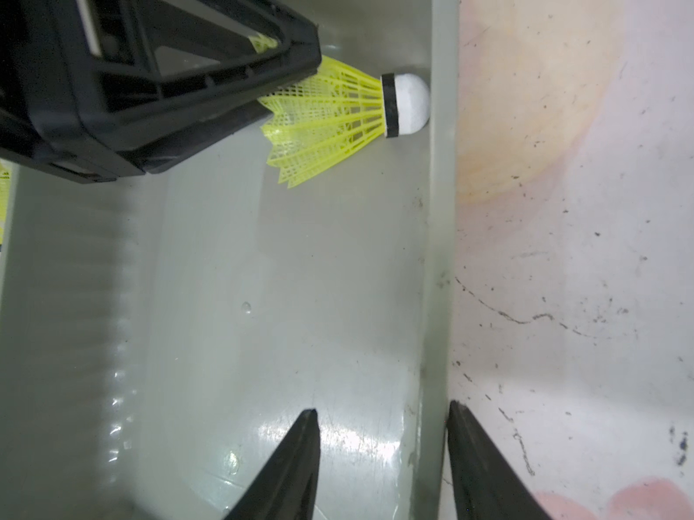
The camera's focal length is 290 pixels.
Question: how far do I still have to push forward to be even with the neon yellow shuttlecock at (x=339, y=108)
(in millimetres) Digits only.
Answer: 90

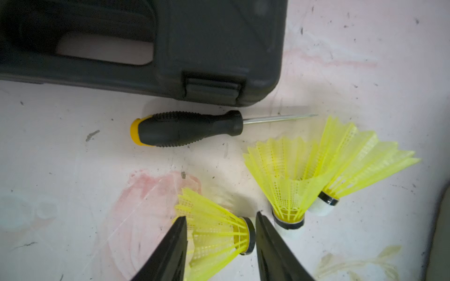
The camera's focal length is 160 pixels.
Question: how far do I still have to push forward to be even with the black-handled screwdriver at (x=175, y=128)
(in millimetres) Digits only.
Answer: 46

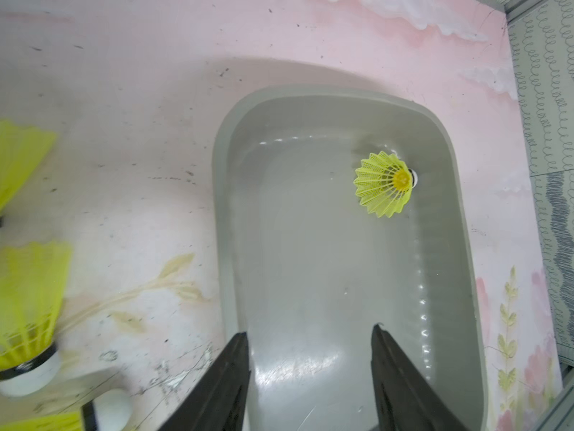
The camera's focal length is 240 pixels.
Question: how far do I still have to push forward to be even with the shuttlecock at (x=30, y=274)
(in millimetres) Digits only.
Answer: 47

